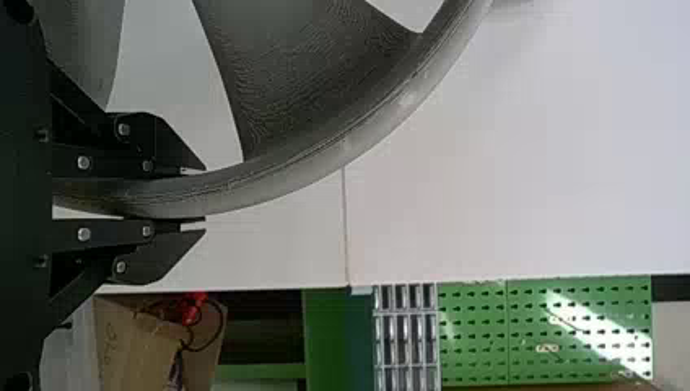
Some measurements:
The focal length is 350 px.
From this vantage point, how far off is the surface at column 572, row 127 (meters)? 0.332
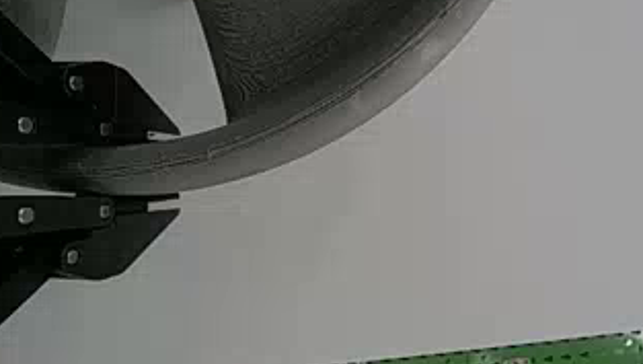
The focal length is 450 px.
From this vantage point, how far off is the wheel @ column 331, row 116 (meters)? 0.117
